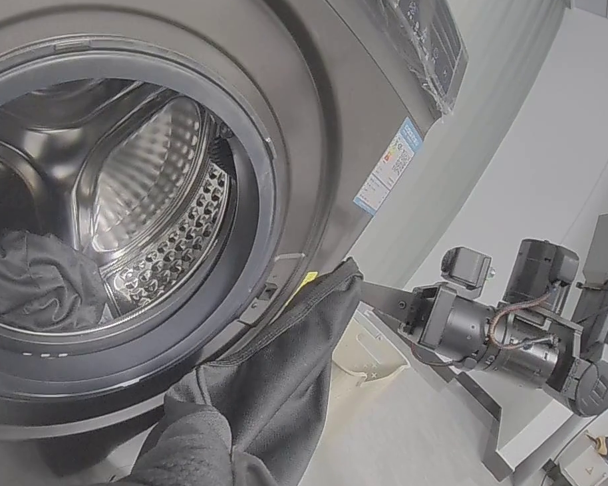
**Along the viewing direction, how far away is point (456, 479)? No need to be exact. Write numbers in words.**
One hundred twenty-six centimetres.

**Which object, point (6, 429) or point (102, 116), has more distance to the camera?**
Point (102, 116).

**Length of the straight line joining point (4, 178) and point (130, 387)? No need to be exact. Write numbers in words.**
Thirty-three centimetres.

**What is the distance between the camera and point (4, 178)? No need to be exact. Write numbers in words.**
Thirty-five centimetres.

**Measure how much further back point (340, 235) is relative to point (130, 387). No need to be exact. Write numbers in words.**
Nine centimetres.

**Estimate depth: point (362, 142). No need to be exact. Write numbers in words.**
Thirty-five centimetres.

